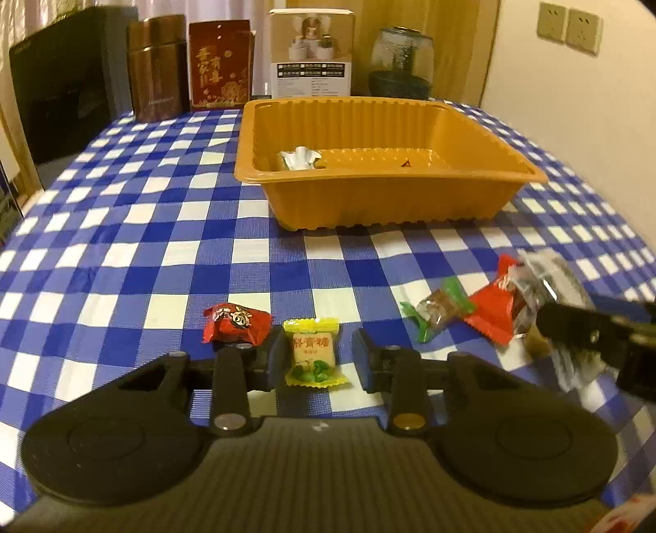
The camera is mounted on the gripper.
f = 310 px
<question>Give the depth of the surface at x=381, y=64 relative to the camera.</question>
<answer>0.481 m from the camera.</answer>
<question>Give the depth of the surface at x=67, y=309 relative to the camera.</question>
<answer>0.166 m from the camera.</answer>
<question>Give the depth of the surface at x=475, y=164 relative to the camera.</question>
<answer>0.313 m from the camera.</answer>
